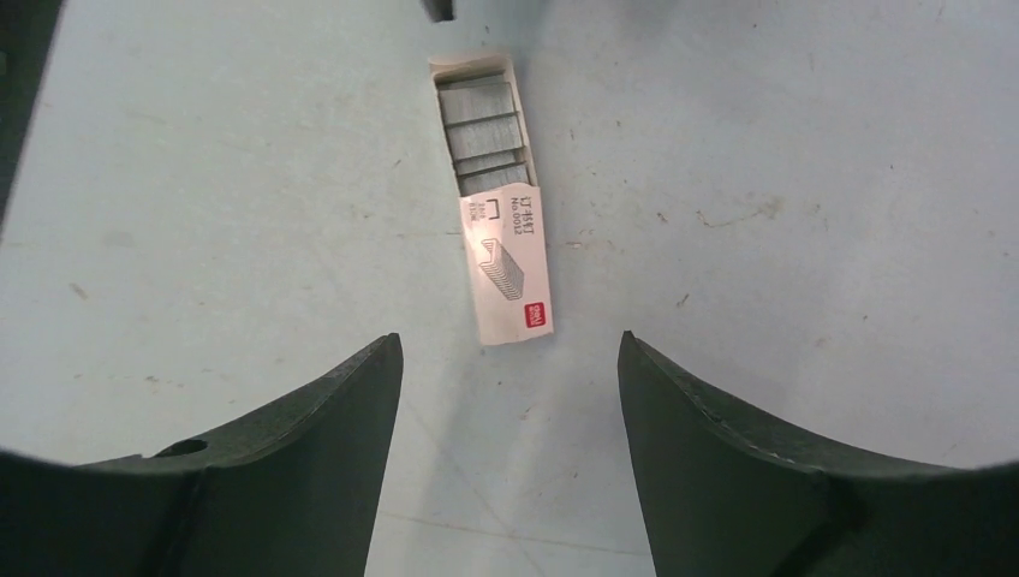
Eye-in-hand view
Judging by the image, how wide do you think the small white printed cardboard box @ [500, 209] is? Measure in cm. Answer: 2.9 centimetres wide.
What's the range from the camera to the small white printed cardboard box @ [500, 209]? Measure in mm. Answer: The camera is 181 millimetres from the small white printed cardboard box @ [500, 209].
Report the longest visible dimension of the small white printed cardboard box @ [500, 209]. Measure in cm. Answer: Best guess, 10.1 centimetres.
